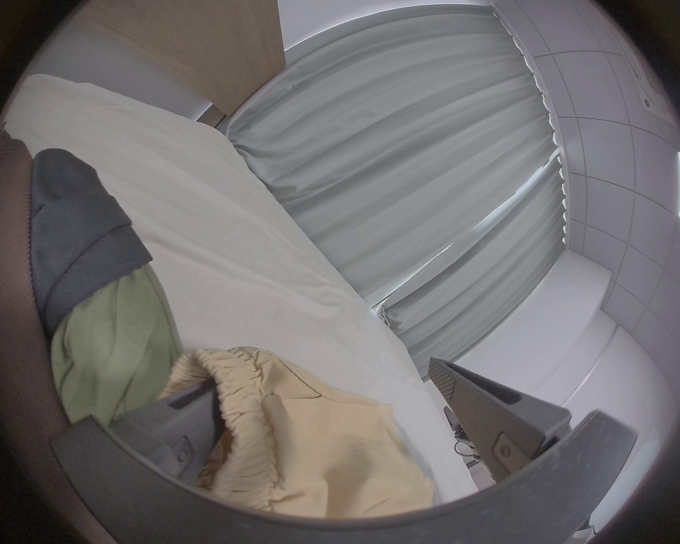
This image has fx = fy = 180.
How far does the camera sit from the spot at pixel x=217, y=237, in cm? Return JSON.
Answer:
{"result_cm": 25.5}
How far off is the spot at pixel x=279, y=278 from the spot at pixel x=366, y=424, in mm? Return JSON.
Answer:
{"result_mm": 321}
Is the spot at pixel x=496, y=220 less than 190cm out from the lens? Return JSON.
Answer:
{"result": true}
